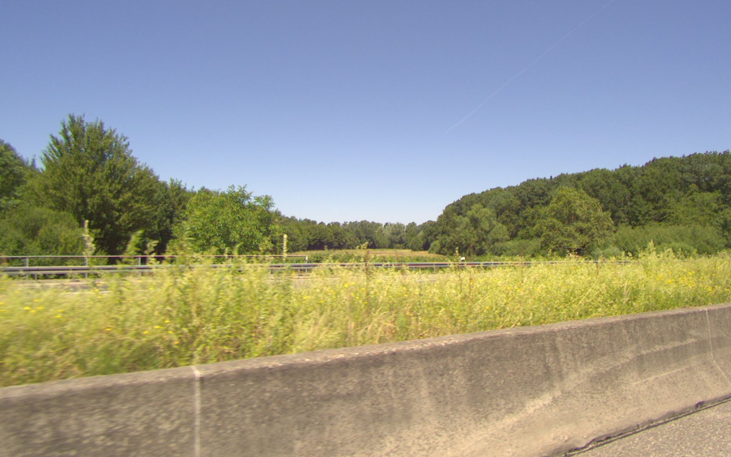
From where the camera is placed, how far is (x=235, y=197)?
28.3 metres

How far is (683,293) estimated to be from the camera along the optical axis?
200 inches

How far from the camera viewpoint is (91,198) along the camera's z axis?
32.4m

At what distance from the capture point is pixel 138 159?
37299mm

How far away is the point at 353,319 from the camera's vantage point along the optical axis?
11.0 feet

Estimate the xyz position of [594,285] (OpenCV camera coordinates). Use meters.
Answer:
(2.55, 0.61, 5.02)

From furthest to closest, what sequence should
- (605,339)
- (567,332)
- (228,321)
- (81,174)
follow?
(81,174) → (605,339) → (567,332) → (228,321)

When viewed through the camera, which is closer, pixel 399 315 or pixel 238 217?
pixel 399 315

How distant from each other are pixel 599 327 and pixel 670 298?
1877 mm

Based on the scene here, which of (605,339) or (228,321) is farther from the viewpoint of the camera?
(605,339)

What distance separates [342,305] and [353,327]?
0.53 metres

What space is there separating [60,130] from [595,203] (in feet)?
241

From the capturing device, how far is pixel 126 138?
37.5 meters

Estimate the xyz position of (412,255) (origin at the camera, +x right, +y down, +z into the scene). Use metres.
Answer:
(3.37, 1.83, 32.00)

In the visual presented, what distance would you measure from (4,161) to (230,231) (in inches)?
831

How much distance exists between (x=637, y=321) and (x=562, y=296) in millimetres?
808

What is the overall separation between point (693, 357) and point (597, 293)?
3.34ft

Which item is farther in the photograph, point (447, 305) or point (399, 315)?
point (447, 305)

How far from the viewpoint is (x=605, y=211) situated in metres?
72.6

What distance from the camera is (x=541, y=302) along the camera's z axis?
14.4ft

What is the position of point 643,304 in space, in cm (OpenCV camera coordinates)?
(281, 74, 455)

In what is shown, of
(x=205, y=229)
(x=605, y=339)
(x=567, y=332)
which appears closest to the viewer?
(x=567, y=332)

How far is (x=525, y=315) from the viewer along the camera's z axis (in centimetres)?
366
